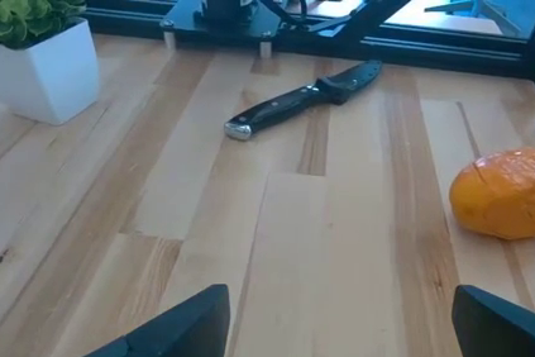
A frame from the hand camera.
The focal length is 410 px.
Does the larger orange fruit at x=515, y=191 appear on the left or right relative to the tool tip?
right
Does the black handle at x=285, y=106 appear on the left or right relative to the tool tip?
left
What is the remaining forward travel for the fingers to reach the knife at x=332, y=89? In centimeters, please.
31.7 cm
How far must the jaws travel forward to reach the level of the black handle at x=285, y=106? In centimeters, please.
28.6 cm
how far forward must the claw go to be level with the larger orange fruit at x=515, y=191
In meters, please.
0.149 m
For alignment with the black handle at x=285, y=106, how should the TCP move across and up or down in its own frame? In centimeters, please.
left by 3.5 cm; up by 3.5 cm
